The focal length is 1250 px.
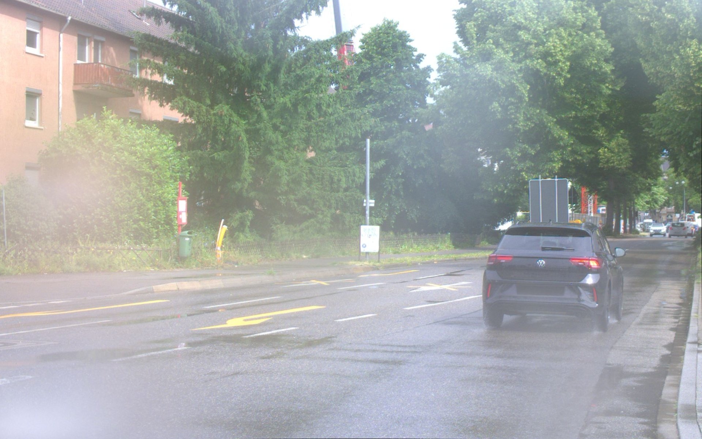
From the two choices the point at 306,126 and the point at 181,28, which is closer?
the point at 306,126

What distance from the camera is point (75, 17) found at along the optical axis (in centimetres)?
4925

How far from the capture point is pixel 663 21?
119ft

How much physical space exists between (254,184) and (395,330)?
1154 inches

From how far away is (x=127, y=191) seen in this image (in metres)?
43.5

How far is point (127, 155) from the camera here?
43.8m

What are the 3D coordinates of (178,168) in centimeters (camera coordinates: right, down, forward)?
(-606, -164, 4455)

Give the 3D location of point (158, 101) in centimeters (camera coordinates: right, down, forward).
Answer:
(-863, -512, 5672)

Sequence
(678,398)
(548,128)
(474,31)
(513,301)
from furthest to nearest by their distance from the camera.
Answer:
(474,31), (548,128), (513,301), (678,398)

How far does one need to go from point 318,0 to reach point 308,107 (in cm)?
405

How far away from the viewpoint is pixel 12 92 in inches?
1765

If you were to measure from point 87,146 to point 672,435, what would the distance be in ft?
120

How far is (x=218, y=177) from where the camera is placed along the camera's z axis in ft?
155

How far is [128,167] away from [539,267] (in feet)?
94.2

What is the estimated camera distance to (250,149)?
4516 cm

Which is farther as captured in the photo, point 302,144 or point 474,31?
point 474,31

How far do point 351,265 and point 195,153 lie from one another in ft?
32.8

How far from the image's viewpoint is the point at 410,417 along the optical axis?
9989mm

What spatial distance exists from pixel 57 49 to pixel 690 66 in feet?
81.8

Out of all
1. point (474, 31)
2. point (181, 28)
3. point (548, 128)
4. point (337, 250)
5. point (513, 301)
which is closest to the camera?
point (513, 301)

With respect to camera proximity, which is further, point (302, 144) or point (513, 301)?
point (302, 144)

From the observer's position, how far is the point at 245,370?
41.9ft

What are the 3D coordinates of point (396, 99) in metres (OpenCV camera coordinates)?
(2.65, -6.43, 70.03)
